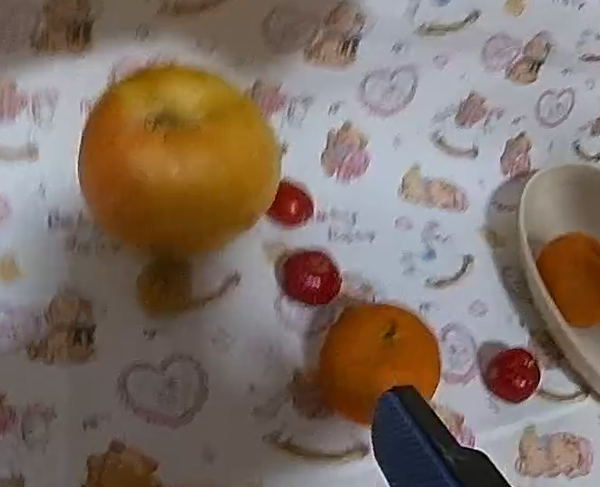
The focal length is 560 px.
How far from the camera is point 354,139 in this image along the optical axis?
31.6cm

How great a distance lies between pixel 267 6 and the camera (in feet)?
0.805

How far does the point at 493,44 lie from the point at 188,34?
0.175 metres

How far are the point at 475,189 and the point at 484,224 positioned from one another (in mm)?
30

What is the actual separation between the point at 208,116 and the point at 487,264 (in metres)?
0.178

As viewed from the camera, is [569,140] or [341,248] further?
[569,140]

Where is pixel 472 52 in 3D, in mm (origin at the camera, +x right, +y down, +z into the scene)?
(103, -106, 297)

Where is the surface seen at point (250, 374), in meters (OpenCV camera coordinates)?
(-0.019, 0.054, 0.226)

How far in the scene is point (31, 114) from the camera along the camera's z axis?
244mm

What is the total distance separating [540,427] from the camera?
239 mm

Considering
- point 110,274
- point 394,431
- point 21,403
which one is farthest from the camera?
point 110,274

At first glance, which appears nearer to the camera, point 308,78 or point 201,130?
point 201,130

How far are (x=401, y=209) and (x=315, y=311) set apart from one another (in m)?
0.096

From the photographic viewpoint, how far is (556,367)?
0.266 m

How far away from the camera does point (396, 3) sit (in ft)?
0.856

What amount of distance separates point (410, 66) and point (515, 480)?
21.4cm

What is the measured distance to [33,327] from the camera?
0.703 feet

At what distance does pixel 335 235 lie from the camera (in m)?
0.293

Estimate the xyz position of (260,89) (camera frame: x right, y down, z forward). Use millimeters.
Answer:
(-19, -79, 278)

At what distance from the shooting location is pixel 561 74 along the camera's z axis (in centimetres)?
32.8

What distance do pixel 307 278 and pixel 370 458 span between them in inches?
3.26

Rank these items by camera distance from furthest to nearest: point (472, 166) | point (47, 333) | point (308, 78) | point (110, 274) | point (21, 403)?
point (472, 166) → point (308, 78) → point (110, 274) → point (47, 333) → point (21, 403)

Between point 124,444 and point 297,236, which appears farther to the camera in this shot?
point 297,236
